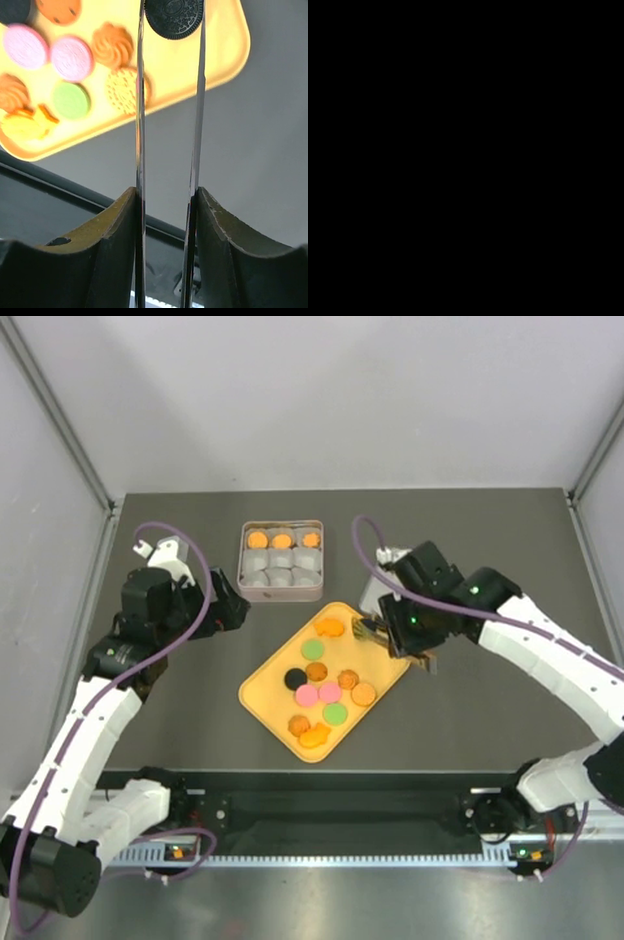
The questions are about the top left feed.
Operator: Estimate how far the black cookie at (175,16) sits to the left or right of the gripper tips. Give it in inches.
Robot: 0.2 in right
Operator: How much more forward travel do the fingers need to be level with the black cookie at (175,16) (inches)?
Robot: 3.3 in
